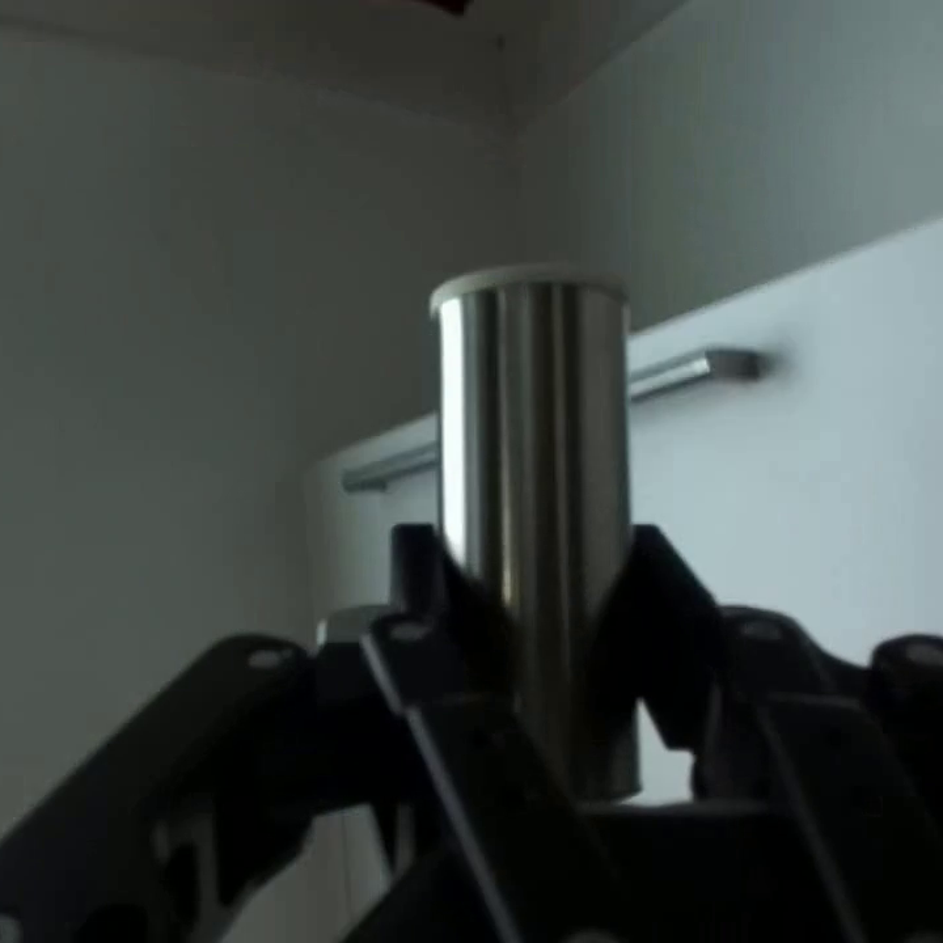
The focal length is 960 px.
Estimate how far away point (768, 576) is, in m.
0.481
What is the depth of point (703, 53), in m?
0.895
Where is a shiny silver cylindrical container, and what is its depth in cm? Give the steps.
Position in the image: (532, 318)
Endpoints: (444, 536), (629, 532)
Span in the image = sqrt((629 - 444)**2 + (536 - 532)**2) = 185 px
Real span ~ 2.8 cm
Depth = focal length * real span / span in the image = 960 * 2.8 / 185 = 14.5 cm
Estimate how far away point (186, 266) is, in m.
0.921
